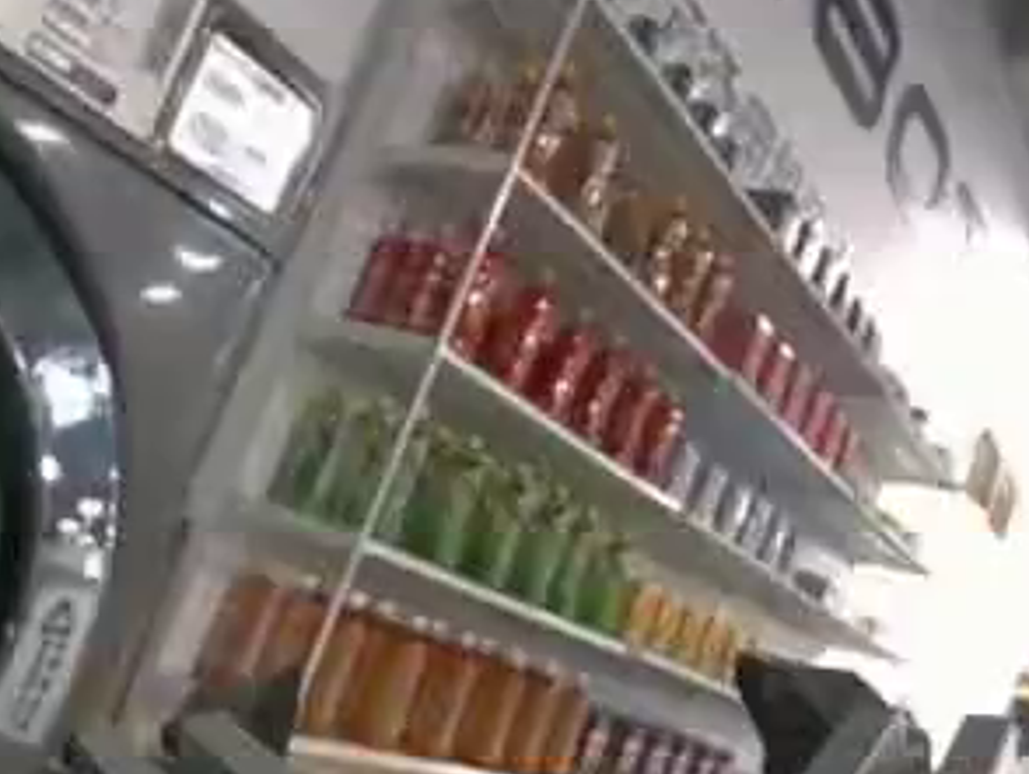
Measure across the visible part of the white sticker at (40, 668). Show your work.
Actual span ≈ 10.5 cm
Edges: (13, 738), (74, 585)
Span in pixels = √((74 − 13)² + (738 − 585)²) = 165 px
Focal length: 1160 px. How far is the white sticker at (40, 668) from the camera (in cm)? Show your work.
Depth = focal length × actual span ÷ span in pixels = 1160 × 10.5 ÷ 165 = 73.8 cm
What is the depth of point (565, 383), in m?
2.290
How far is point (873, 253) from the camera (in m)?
4.110
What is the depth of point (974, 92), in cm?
454.8
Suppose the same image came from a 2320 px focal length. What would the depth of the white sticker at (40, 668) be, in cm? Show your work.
Depth = focal length × actual span ÷ span in pixels = 2320 × 10.5 ÷ 165 = 147.6 cm
